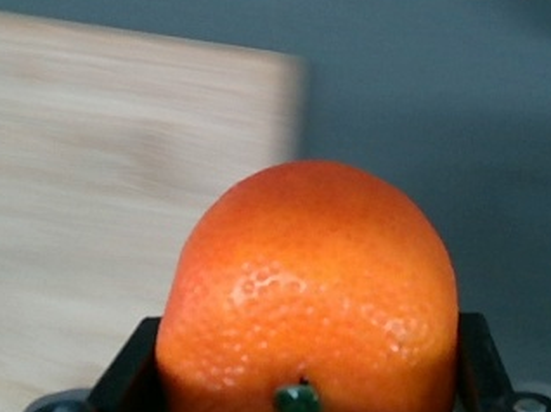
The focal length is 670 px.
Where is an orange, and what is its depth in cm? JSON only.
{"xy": [307, 341], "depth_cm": 12.4}
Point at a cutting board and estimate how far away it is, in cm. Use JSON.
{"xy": [7, 172], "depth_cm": 30.5}
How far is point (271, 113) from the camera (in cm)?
29.1
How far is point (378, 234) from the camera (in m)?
0.135
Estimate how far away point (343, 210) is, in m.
0.137
